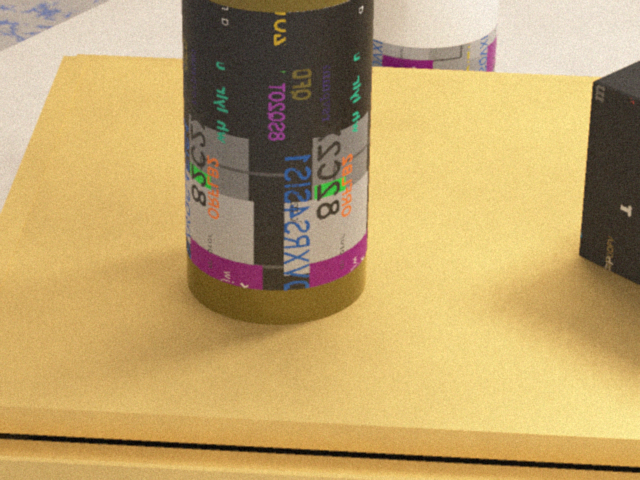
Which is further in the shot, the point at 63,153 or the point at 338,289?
the point at 63,153

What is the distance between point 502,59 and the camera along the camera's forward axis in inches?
57.65

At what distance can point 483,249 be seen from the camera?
90.3 centimetres

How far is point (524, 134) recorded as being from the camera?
3.247 ft

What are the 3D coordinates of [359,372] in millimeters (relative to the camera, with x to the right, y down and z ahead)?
(14, 48, 825)

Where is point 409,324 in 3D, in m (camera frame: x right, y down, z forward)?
(0.033, 0.032, 0.854)

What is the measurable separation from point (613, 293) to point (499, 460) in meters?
0.196

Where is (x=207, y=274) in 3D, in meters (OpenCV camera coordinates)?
(-0.042, 0.013, 0.854)

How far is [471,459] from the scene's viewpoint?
41.42 inches

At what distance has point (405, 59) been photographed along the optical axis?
1128 millimetres

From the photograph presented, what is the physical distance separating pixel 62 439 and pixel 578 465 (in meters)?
0.252

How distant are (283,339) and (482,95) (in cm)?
22.3

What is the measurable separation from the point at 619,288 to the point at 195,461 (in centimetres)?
18.7

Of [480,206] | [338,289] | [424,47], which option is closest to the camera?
[338,289]

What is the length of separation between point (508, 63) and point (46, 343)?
0.675 metres

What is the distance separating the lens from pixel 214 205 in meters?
0.836

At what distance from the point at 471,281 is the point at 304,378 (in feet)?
0.309

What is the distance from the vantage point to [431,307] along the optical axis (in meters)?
0.864

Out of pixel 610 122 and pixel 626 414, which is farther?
pixel 610 122

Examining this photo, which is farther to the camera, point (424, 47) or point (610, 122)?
point (424, 47)

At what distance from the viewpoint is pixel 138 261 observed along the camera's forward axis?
89.1 centimetres

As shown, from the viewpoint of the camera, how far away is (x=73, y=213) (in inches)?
36.37

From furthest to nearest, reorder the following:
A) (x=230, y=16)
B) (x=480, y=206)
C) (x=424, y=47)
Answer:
(x=424, y=47) → (x=480, y=206) → (x=230, y=16)
